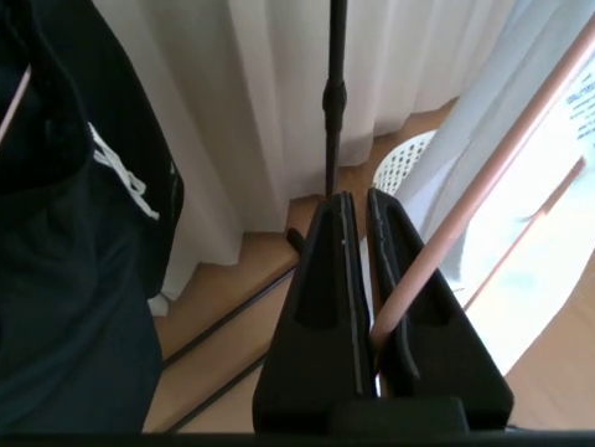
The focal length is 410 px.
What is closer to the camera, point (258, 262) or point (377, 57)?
point (377, 57)

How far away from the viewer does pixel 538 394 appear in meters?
1.125

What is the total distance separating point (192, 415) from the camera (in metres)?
1.112

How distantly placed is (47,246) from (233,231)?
946 millimetres

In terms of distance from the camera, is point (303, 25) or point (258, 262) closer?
point (303, 25)

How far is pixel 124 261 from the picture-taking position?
1.595 feet

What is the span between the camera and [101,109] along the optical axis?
420mm

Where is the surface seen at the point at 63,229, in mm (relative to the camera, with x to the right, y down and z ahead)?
(-192, 4, 345)

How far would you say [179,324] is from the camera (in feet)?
4.097

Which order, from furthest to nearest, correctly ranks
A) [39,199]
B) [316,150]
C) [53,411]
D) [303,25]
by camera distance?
[316,150] → [303,25] → [53,411] → [39,199]

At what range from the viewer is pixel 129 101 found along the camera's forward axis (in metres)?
0.480

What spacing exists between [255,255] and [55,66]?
1055 millimetres

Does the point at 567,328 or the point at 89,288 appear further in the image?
the point at 567,328

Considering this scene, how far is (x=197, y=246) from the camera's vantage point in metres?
1.195

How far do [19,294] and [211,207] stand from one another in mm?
796

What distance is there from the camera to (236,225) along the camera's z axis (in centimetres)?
128.8

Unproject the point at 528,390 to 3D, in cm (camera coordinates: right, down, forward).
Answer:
(68.4, 49.4, 113.3)

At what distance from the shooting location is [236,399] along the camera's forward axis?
3.732 feet

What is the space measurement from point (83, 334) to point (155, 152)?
0.248 meters

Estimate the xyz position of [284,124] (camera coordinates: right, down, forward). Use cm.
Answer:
(-3.1, -25.4, 104.1)

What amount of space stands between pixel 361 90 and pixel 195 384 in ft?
3.065

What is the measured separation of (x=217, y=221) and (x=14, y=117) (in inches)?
31.23

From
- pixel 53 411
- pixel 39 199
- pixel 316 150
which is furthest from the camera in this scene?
pixel 316 150
